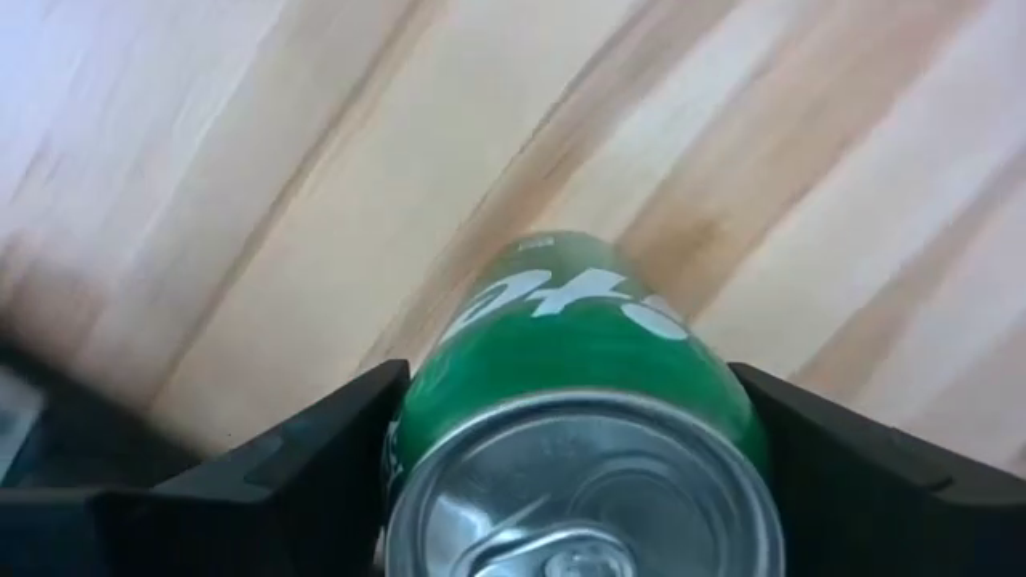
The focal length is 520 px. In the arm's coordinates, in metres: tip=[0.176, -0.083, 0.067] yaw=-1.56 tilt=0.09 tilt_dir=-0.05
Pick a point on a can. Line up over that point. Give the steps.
Can: pixel (574, 447)
Going straight down, the gripper lands at: (565, 383)
Error right in the image ~ -0.003 m
Error up in the image ~ 0.009 m, ignoring height (the point only appears below the landing spot because of the viewpoint)
Image right, in the arm's axes = (cos(yaw), sin(yaw)) = (cos(-1.56), sin(-1.56)) = (0.011, -1.000)
Image up, in the arm's axes = (-sin(yaw), cos(yaw)) = (1.000, 0.011)
Move = error right * image right + error up * image up = -0.003 * (0.011, -1.000) + 0.009 * (1.000, 0.011) = (0.009, 0.003) m
New position = tip + move = (0.176, -0.083) + (0.009, 0.003) = (0.185, -0.080) m
Length of the move = sqrt(0.009**2 + 0.003**2) = 0.009 m
Lined up to begin with (within 0.02 m)? 0.009 < 0.02, so yes
